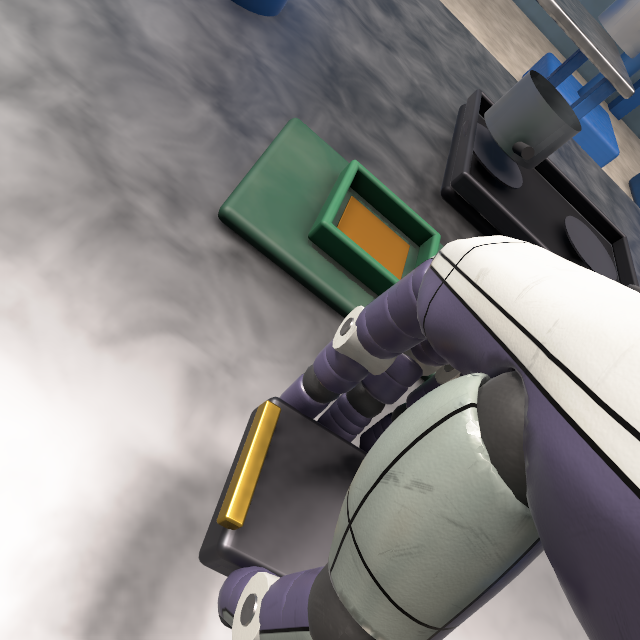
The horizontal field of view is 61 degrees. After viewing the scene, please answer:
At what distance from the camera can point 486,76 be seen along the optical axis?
0.815 metres

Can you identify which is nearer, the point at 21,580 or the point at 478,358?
the point at 478,358

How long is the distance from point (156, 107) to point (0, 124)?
97 millimetres

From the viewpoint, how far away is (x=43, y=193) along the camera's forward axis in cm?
25.3

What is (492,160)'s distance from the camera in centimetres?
56.2

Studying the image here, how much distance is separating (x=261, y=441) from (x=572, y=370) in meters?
0.108

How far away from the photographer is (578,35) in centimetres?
205.8

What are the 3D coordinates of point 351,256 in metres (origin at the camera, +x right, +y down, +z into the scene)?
(0.019, -0.039, 0.335)

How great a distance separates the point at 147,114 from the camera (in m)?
0.323

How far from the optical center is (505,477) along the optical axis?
7.8 cm

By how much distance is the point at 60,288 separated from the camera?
235 millimetres

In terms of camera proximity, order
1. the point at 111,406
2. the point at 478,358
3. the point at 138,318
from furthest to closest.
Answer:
the point at 138,318 > the point at 111,406 > the point at 478,358

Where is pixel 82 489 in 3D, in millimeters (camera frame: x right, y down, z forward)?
(-88, 62, 201)

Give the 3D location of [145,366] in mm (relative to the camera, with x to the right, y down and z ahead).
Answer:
(-77, 21, 241)

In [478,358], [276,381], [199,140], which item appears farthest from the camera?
[199,140]

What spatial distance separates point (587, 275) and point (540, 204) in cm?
58.5

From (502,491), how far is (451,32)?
88.7cm

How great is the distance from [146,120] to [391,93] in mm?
321

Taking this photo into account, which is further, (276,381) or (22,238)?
(276,381)

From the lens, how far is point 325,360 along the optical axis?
170mm

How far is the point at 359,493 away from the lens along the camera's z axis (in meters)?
0.091

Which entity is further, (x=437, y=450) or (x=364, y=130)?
(x=364, y=130)

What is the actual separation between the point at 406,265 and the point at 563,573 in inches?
13.12
